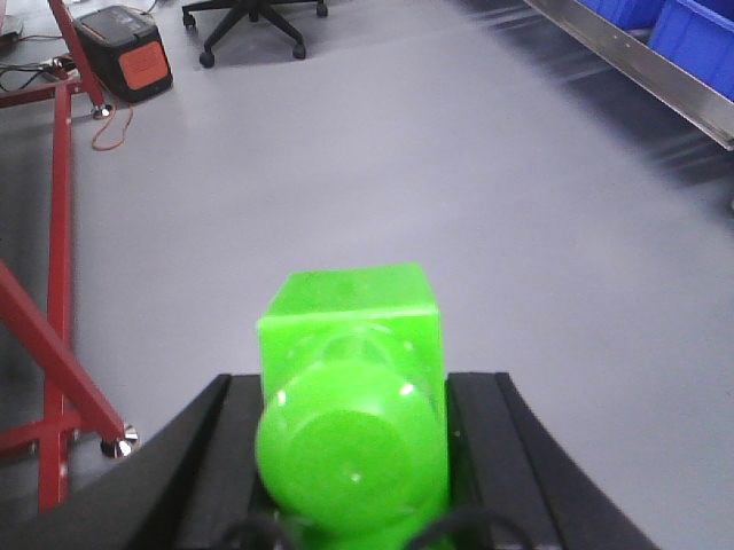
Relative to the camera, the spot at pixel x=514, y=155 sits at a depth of 190.5 cm.
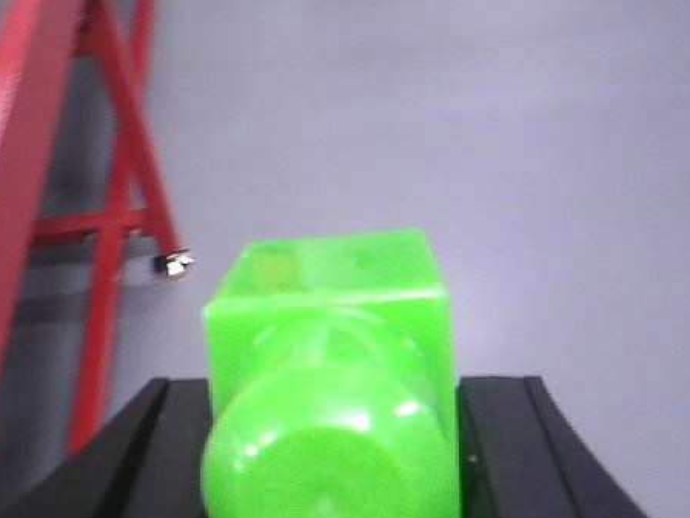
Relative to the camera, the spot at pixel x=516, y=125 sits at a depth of 181.0 cm.
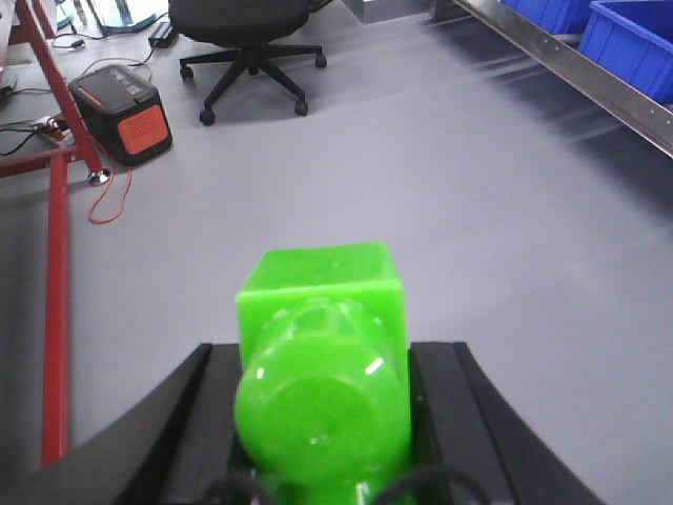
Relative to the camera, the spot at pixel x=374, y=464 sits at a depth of 9.1 cm.
